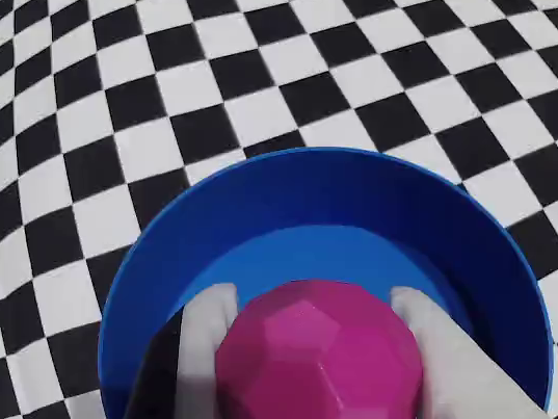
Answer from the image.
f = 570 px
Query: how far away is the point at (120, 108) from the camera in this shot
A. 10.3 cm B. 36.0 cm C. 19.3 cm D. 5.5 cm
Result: C
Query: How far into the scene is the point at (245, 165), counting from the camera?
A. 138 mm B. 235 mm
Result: A
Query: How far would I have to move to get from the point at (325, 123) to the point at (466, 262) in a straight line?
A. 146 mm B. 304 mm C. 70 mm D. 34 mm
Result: C
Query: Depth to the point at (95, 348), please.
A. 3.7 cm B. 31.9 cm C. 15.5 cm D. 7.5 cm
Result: C
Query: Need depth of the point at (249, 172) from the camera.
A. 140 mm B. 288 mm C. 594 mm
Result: A
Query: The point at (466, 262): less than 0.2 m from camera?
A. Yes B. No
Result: A
